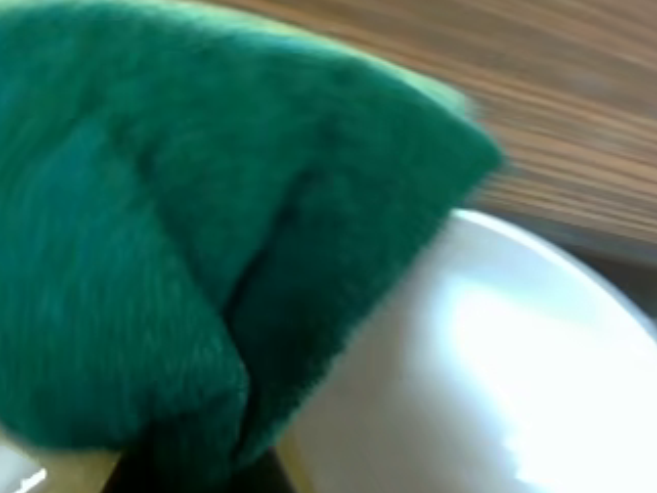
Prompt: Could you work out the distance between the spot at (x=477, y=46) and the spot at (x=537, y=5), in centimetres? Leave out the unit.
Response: 2.4

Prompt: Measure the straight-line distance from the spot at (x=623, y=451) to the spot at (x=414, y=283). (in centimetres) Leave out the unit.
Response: 6.6

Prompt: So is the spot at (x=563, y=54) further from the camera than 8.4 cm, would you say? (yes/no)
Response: Yes

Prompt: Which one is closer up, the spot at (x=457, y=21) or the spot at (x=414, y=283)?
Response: spot at (x=414, y=283)

